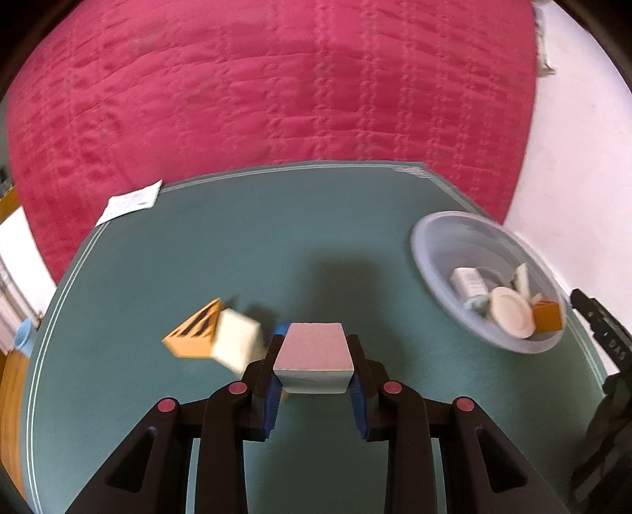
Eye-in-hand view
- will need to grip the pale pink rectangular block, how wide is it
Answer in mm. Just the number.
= 31
